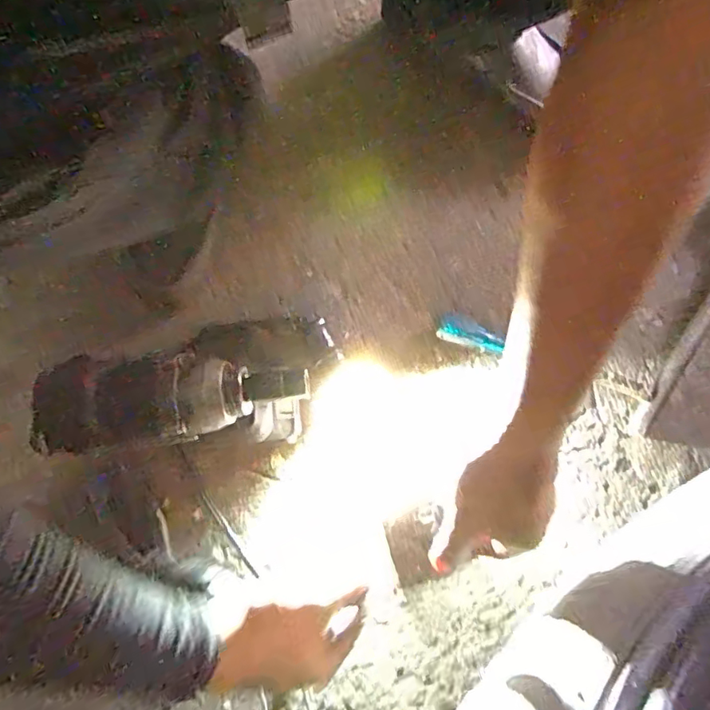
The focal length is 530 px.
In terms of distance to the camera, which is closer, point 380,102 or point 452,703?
point 452,703

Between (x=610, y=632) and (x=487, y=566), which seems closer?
(x=610, y=632)

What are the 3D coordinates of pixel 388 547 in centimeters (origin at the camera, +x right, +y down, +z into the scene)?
(3.8, 20.7, 58.6)

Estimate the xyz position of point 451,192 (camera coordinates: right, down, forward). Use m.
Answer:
(0.118, -0.198, 0.632)

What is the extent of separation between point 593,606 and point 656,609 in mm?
41

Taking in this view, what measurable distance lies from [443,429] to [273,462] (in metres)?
0.193

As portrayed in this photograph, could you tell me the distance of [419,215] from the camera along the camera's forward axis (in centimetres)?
63.5

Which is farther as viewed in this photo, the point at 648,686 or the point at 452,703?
the point at 452,703

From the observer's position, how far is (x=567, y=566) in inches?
22.25

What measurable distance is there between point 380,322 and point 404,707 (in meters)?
0.400

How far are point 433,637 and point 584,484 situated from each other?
228 millimetres

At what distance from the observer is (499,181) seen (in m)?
0.620

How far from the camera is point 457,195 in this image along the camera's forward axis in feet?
2.072

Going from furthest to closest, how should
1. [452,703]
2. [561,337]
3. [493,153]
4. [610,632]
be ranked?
[493,153], [452,703], [610,632], [561,337]

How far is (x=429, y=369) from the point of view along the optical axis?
601 mm

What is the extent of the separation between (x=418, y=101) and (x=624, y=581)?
0.545 meters

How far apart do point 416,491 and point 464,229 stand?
31.2cm

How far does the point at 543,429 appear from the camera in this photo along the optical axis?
1.038 ft

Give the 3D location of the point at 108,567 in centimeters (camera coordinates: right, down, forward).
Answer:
(-15.2, 13.1, 35.3)

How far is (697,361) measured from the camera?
1.937 ft

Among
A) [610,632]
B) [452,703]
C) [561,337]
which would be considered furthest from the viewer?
[452,703]

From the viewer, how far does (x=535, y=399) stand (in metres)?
0.315

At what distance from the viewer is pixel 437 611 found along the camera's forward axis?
569 mm
